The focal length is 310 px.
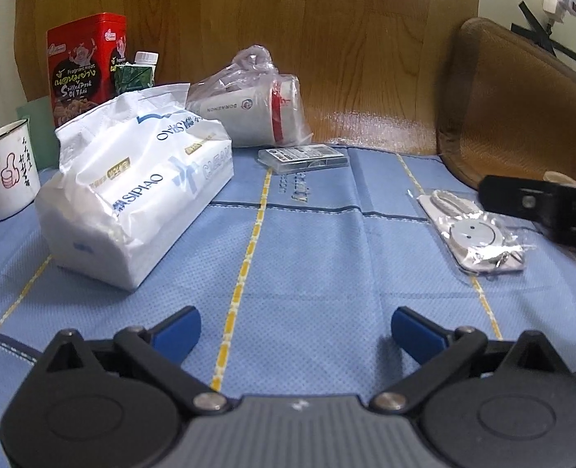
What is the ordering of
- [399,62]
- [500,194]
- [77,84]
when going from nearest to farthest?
[500,194]
[77,84]
[399,62]

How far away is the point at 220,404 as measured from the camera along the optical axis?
0.06 metres

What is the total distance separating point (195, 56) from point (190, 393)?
17.10 inches

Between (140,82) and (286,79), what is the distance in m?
0.17

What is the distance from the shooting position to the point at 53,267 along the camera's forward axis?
170 millimetres

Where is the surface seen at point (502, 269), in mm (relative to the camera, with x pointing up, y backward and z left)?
(-26, -185, -158)

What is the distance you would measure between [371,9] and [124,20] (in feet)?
1.09

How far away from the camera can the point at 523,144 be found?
374mm

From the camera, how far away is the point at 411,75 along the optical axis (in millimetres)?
385

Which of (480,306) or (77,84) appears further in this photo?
(77,84)

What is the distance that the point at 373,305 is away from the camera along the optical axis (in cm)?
16.5

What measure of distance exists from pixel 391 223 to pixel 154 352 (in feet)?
0.66

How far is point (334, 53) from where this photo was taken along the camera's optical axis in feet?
1.22

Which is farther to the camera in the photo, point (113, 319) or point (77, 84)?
point (77, 84)

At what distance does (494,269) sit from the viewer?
18.4cm

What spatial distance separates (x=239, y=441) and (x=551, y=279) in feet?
0.85

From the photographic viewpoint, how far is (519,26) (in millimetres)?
307

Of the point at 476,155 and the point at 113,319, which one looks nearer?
the point at 113,319

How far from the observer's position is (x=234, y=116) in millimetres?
326

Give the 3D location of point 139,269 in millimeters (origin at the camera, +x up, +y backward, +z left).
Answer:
(-19, -157, 84)

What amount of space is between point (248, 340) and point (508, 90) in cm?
49.3

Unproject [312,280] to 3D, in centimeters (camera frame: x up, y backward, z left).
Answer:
(-2.7, -18.0, -1.4)

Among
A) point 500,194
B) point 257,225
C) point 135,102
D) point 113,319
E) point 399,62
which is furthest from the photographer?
point 399,62
